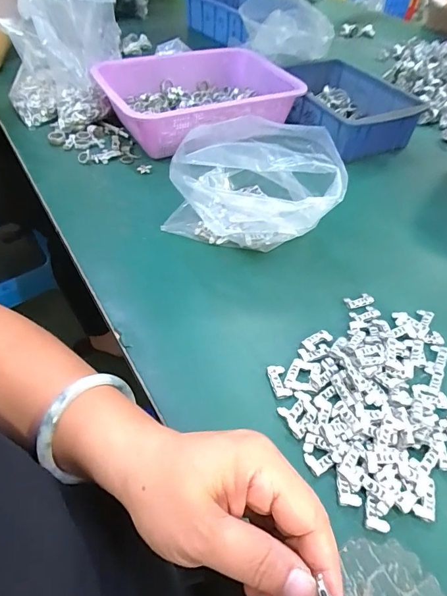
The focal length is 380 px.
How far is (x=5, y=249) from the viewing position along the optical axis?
126.6 cm

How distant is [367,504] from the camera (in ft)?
0.908

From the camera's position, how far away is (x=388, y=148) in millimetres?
644

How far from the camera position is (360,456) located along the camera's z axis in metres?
0.295

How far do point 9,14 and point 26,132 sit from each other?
0.162 meters

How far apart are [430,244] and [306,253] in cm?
16.6

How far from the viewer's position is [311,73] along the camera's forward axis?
2.430 ft

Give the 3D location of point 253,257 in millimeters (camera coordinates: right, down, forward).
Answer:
(37, -49, 464)

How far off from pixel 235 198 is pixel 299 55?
1.676 ft

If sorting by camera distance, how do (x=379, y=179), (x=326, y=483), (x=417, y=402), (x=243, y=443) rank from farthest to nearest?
(x=379, y=179)
(x=417, y=402)
(x=326, y=483)
(x=243, y=443)

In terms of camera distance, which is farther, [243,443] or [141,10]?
[141,10]

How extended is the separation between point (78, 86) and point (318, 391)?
61.5cm

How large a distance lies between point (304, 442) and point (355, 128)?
0.484 meters

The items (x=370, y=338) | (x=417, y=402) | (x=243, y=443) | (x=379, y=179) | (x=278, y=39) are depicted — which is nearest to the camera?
(x=243, y=443)

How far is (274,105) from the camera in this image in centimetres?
60.5

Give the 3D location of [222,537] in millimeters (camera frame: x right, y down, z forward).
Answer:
(0, 103, 165)

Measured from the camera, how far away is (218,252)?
0.466 metres

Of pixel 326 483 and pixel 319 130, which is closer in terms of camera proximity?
pixel 326 483

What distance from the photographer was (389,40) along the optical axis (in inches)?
42.19

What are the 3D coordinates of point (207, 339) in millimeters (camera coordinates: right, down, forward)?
(-17, 44, 404)

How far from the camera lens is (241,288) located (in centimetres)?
43.0

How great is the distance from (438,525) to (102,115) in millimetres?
675

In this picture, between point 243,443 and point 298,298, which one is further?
point 298,298
